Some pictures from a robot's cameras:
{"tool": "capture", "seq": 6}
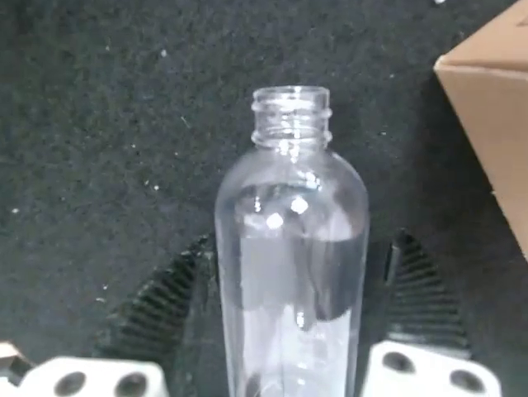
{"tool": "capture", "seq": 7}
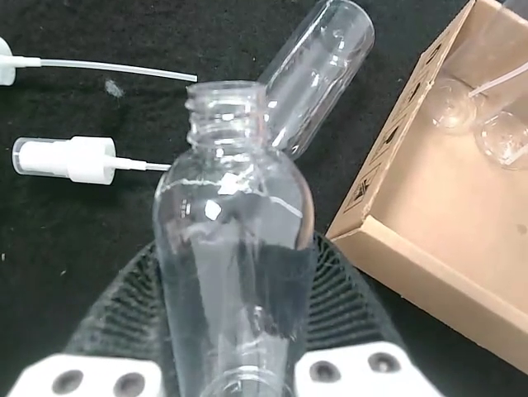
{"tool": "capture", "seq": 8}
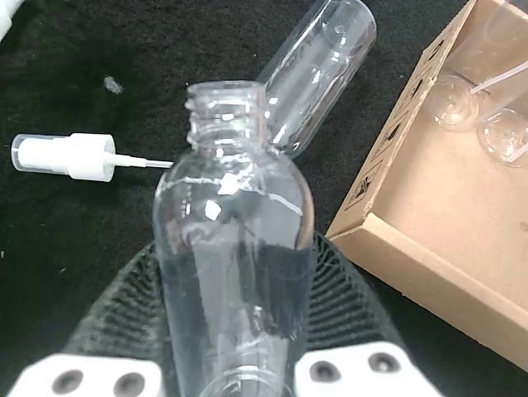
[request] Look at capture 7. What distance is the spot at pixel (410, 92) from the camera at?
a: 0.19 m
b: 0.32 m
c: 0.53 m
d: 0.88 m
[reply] a
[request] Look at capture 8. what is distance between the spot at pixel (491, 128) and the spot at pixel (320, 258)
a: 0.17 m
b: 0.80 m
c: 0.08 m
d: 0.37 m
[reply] a
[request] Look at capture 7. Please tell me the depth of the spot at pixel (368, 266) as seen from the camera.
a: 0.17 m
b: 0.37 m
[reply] a
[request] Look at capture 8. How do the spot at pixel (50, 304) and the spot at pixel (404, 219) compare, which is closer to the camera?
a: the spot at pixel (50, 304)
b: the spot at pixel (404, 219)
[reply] a
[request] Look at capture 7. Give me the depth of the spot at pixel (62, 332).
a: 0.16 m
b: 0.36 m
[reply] a
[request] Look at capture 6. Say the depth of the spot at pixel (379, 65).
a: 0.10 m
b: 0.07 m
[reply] a
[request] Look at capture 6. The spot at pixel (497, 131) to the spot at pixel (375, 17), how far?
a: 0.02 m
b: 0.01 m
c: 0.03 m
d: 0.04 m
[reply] d
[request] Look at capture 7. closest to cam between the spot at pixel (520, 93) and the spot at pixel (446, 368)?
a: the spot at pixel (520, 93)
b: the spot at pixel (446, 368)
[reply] b
